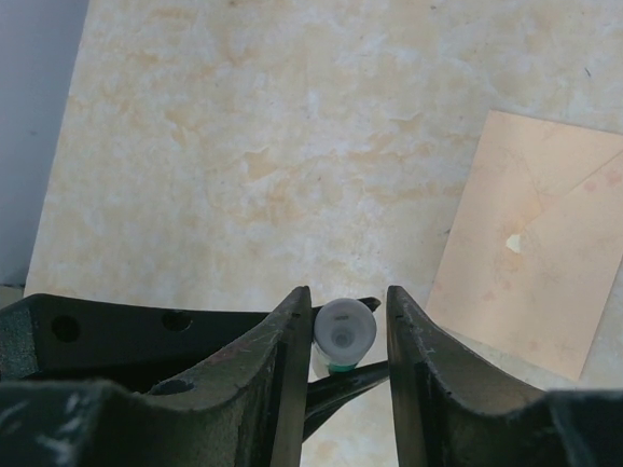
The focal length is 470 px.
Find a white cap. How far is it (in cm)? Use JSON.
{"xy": [343, 325], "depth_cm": 15.1}
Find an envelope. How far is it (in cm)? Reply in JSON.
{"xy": [559, 176], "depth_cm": 31.4}
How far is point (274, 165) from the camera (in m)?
0.42
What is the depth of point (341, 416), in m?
0.38
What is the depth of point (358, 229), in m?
0.38
